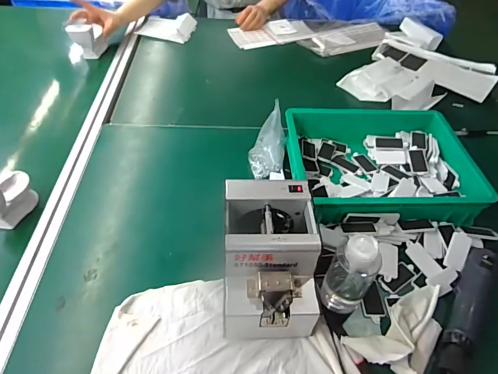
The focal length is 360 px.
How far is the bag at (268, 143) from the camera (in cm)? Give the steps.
Opposite edges: (275, 99), (274, 172)
Real size ≈ 15.2 cm
Size in the image = sqrt((275 - 274)^2 + (172 - 99)^2) = 73 px
Depth = focal length * real size / size in the image = 360 * 15.2 / 73 = 75.0 cm
